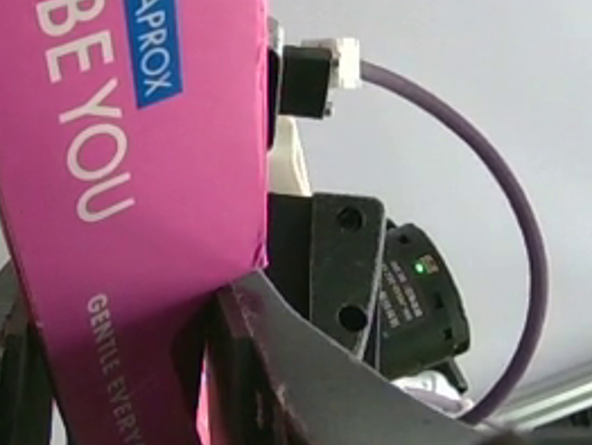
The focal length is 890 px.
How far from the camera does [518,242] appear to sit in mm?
962

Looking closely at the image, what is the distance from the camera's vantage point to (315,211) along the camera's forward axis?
269 millimetres

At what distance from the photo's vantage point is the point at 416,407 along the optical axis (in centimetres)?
8.4

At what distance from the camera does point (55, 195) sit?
0.296 ft

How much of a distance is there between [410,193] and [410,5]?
186mm

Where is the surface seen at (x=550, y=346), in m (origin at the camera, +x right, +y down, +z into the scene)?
(0.267, 0.131, 1.024)

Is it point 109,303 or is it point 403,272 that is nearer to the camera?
point 109,303

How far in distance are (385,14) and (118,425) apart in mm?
757

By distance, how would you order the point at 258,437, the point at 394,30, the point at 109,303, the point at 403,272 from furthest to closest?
the point at 394,30 > the point at 403,272 > the point at 109,303 > the point at 258,437

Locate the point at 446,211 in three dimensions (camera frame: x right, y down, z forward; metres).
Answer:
(0.146, -0.013, 0.926)

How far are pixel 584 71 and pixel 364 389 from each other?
0.88 meters

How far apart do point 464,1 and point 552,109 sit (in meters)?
0.15

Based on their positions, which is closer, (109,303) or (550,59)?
(109,303)

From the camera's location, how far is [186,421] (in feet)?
0.41

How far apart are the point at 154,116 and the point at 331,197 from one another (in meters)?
0.18

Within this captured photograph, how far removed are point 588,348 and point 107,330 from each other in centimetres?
99.6

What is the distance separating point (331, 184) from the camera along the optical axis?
34.65 inches

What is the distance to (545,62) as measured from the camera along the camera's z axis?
89.7 cm

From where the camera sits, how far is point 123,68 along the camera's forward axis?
8.4 cm

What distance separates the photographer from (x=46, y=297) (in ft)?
0.33

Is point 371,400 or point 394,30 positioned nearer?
point 371,400

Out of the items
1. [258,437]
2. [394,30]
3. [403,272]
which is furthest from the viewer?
[394,30]

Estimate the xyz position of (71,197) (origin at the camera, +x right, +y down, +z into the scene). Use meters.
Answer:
(-0.024, -0.003, 0.091)
